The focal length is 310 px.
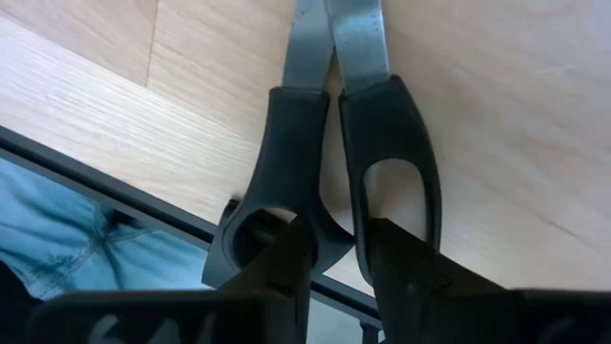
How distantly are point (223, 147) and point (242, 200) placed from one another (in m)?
0.01

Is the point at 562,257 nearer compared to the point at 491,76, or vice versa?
the point at 491,76

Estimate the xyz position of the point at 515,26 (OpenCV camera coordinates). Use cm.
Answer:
(3.6, -2.6, 5.4)

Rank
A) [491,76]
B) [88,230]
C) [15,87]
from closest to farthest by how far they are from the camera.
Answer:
[491,76] < [15,87] < [88,230]

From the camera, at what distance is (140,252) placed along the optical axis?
11.5 cm

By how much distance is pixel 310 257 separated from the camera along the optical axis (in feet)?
0.28

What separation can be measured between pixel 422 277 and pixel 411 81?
0.132 ft

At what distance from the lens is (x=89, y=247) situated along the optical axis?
11.9 cm

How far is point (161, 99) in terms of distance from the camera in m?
0.07

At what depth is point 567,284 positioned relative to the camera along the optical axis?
88 mm

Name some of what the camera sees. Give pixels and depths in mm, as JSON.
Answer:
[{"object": "scissors", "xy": [285, 143], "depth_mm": 75}, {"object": "black frame rail", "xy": [143, 195], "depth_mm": 96}]

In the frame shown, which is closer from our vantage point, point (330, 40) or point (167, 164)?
point (330, 40)

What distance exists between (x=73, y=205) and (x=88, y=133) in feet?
0.12

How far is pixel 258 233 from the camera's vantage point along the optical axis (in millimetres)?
90

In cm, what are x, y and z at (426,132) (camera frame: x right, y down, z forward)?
(2.6, -0.9, 6.8)

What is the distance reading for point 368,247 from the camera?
92 millimetres

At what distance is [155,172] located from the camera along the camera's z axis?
9.0cm
